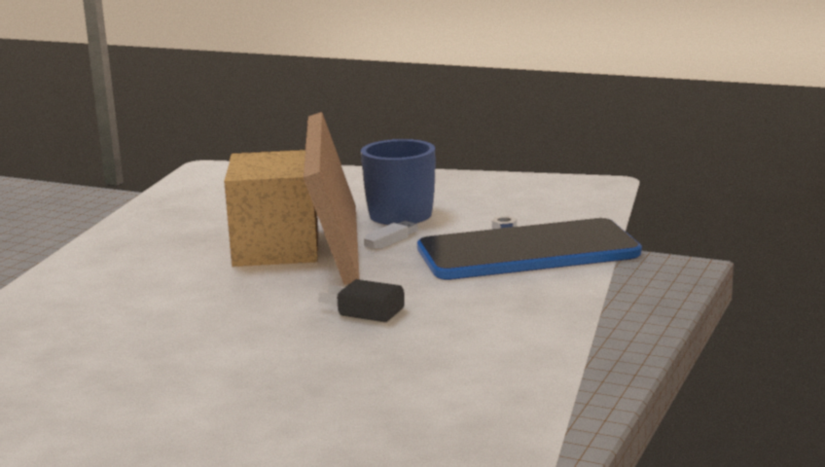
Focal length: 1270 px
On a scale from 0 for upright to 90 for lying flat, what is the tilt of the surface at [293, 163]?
90°
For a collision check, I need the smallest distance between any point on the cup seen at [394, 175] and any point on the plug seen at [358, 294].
14.3 centimeters
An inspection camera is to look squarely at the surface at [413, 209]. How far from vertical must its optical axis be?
82°
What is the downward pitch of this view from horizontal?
19°
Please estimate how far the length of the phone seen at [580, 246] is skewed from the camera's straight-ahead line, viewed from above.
79°
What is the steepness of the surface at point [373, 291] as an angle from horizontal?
2°
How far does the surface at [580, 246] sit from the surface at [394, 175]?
15.0 centimeters
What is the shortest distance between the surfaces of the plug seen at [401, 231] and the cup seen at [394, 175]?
0.9 centimeters
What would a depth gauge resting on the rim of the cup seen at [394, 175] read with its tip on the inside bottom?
4.7 centimeters
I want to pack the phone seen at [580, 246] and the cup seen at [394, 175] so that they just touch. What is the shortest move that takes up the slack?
4.7 centimeters
